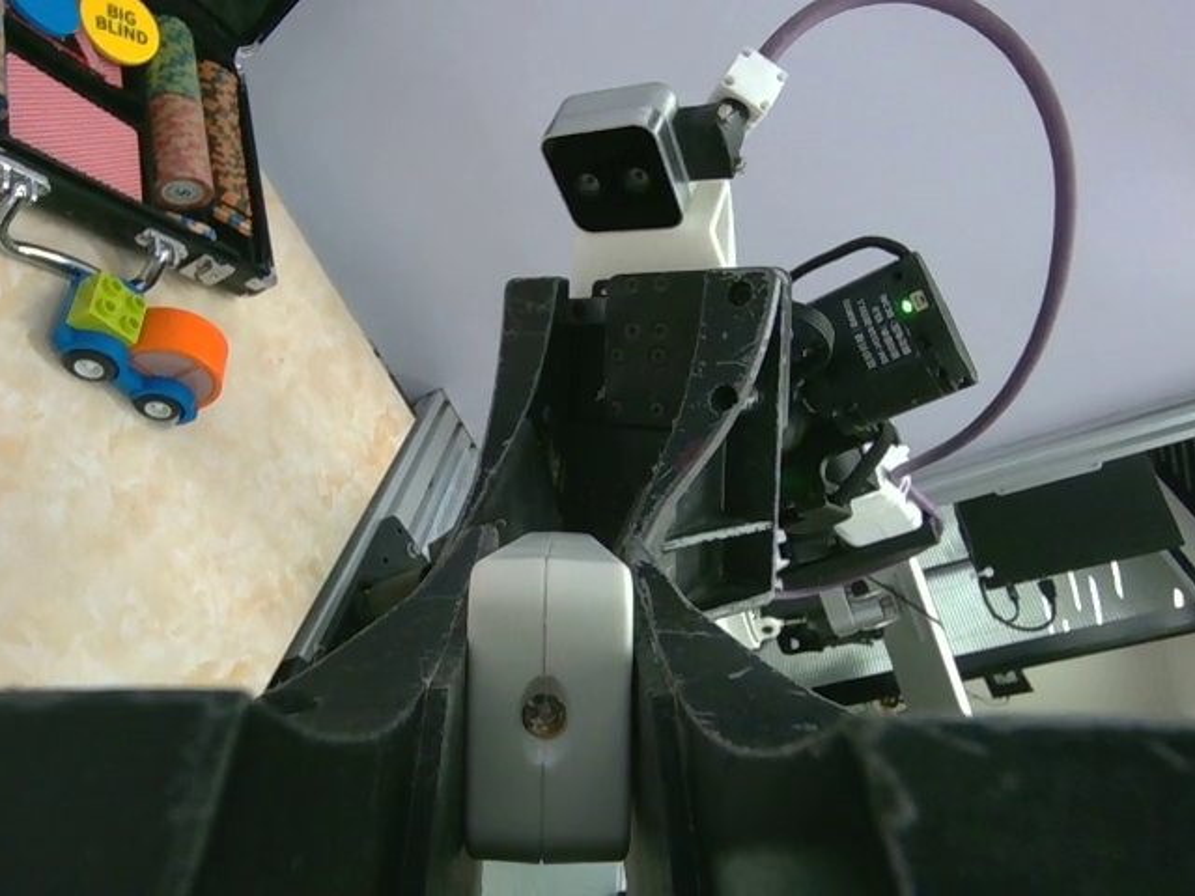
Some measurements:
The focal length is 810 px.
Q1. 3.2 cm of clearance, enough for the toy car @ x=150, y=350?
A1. No.

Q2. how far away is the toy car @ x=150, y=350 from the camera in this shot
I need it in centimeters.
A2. 46.5 cm.

